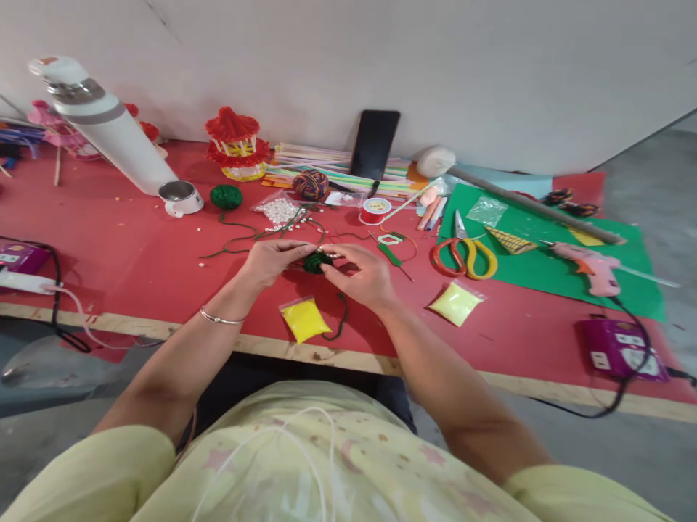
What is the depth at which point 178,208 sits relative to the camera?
389mm

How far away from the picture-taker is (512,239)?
0.481 metres

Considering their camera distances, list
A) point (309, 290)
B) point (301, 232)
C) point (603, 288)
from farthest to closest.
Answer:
1. point (603, 288)
2. point (301, 232)
3. point (309, 290)

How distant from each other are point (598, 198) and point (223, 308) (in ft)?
2.639

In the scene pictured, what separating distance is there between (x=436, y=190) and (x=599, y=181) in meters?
0.352

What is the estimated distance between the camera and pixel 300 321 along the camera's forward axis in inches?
13.34

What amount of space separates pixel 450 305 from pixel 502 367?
0.432ft

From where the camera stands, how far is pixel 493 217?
0.535 meters

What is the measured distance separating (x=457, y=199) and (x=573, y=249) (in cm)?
22.7

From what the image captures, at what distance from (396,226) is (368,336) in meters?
0.283

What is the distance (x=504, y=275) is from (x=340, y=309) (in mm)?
303

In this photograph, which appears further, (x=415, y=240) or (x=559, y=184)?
(x=559, y=184)

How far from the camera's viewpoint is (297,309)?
0.346 metres

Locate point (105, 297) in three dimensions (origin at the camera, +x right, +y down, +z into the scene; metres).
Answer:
(-0.394, 0.079, 0.300)

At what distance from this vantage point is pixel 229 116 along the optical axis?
1.158 ft

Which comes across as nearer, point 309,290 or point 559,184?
point 309,290

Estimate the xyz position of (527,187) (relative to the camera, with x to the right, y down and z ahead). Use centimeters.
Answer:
(38.9, -21.9, 60.6)

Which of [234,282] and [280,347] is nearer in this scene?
[234,282]

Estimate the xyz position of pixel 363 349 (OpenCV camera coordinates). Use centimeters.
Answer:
(1.8, 17.5, 35.1)

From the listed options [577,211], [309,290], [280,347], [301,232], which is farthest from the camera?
[577,211]

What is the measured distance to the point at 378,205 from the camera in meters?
0.446

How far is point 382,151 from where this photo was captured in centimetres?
50.1

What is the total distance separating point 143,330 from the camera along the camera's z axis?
0.295 metres
